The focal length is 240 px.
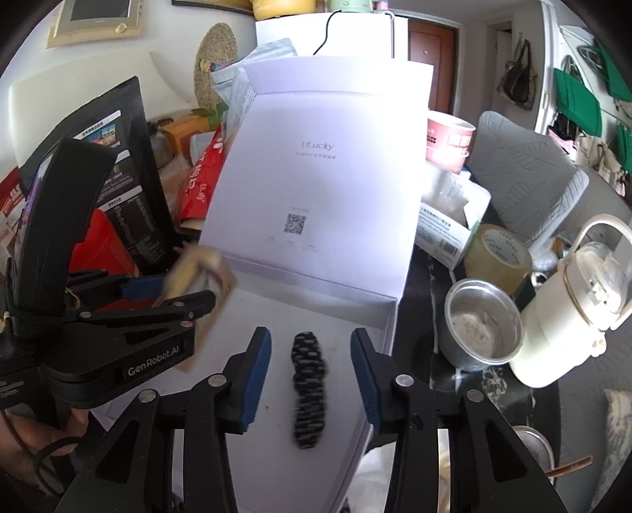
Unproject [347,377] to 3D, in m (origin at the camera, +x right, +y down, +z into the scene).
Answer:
(0.034, 0.101, 0.211)

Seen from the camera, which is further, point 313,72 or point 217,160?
point 217,160

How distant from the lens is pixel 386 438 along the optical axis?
0.166 meters

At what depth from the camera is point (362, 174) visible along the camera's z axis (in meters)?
0.219

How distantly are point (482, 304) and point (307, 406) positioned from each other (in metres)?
0.215

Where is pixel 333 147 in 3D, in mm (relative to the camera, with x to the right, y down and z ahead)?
(24, -126, 229)

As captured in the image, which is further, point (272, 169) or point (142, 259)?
point (142, 259)

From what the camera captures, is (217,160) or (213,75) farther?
(213,75)

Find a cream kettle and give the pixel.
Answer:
(573, 304)

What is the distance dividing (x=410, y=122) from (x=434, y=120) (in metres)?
0.076

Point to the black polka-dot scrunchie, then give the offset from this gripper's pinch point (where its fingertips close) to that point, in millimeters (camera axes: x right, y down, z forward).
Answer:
(310, 395), offset (-1, 73, 63)

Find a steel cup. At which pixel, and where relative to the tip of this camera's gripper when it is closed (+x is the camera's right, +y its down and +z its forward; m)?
(482,324), offset (0.199, 0.027, 0.098)

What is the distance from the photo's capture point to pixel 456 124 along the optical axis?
0.840ft

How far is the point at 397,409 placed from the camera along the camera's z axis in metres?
0.069

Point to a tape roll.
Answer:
[498,253]

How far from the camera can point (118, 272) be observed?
19.6cm

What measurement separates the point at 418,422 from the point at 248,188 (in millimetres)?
254

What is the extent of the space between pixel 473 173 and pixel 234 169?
65.2cm

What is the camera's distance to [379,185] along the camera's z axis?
0.703 feet

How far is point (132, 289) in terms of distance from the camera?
0.147m

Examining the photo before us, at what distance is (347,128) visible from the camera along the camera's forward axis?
22.7 cm
